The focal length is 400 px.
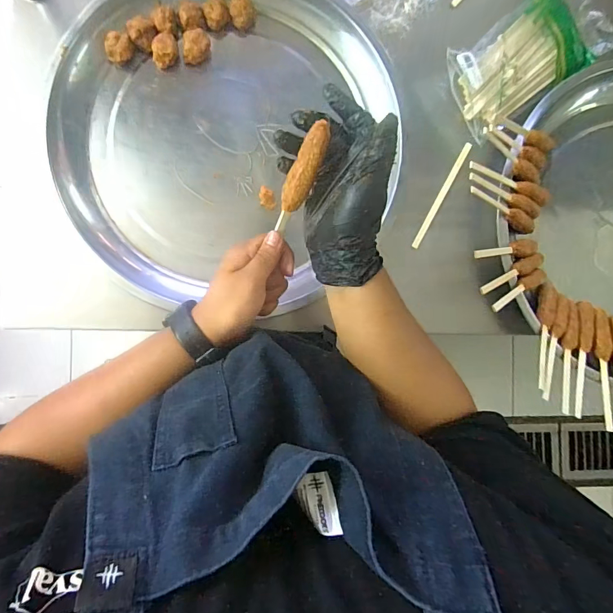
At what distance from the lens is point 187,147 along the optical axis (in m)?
0.541

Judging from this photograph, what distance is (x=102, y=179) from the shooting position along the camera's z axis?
505mm

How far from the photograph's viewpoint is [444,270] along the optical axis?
611mm

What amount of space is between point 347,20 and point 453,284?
1.335ft

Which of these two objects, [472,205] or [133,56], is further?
[472,205]

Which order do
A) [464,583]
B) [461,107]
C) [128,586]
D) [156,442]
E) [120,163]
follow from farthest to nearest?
[461,107]
[120,163]
[156,442]
[464,583]
[128,586]

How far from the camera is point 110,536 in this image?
0.636ft

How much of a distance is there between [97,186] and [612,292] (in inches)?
31.26

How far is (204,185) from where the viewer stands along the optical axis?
0.547m

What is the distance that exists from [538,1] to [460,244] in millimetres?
381

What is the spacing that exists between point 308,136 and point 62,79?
1.225 ft

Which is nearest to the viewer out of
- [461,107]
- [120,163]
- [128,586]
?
[128,586]

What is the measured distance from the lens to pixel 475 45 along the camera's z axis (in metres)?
0.616

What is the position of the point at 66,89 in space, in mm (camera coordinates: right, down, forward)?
(-311, -281, 473)

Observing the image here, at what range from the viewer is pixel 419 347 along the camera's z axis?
38.0 cm

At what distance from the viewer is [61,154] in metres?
0.473

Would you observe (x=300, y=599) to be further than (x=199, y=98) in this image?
No

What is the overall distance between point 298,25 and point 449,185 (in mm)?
320

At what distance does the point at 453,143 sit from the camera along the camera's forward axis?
626 millimetres

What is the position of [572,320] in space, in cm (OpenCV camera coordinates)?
(37.6, 1.8, 61.6)

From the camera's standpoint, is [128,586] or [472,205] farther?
[472,205]

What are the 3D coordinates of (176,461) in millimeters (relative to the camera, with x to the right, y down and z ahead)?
(-80, 94, 236)
